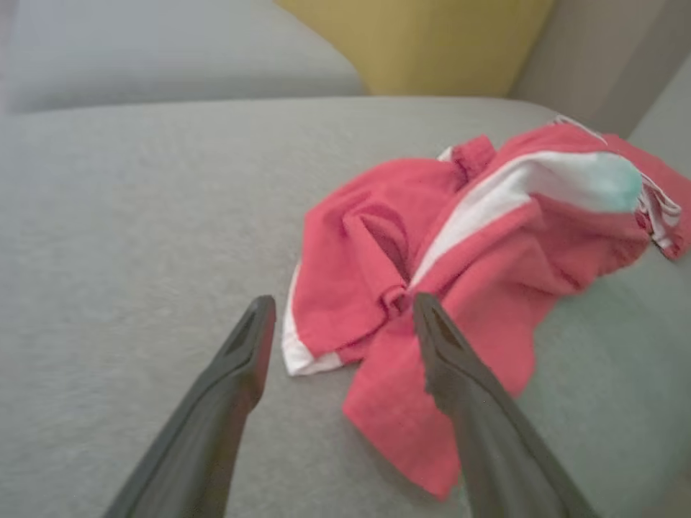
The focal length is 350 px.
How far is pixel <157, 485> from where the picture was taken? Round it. 5cm
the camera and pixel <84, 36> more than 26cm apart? Yep
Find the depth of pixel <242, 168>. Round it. 28cm
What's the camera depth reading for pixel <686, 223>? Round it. 34cm
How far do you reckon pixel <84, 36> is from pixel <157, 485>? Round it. 66cm
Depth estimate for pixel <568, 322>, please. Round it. 25cm
